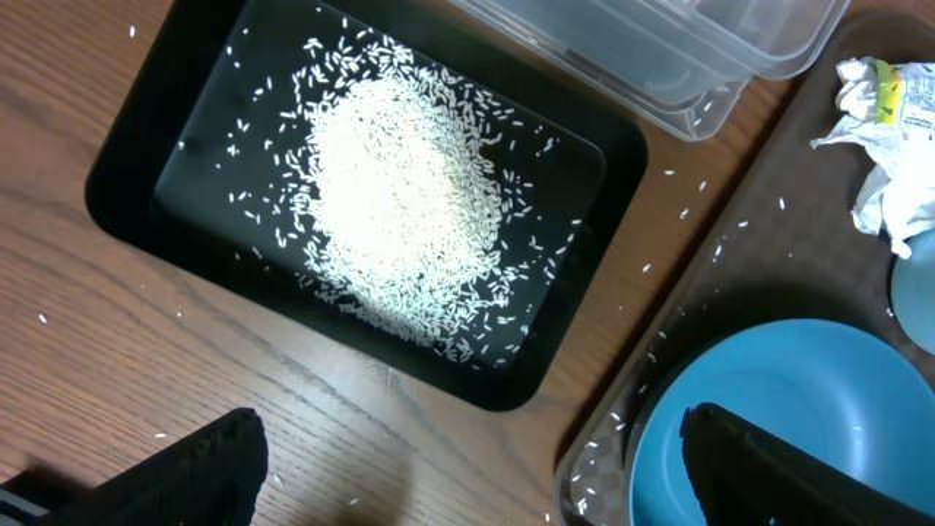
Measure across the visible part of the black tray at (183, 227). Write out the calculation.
Actual span ≈ 27.9 cm
Edges: (145, 63), (593, 273)
Span in pixels = sqrt((593 - 145)^2 + (273 - 63)^2) = 495 px
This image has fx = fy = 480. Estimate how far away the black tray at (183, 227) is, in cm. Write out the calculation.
Distance = focal length * actual span / span in pixels = 480 * 27.9 / 495 = 27.1 cm
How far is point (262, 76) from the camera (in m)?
0.29
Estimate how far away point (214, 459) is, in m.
0.08
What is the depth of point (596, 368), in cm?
31.5
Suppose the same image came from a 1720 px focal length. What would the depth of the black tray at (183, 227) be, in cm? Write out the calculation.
Distance = focal length * actual span / span in pixels = 1720 * 27.9 / 495 = 96.9 cm
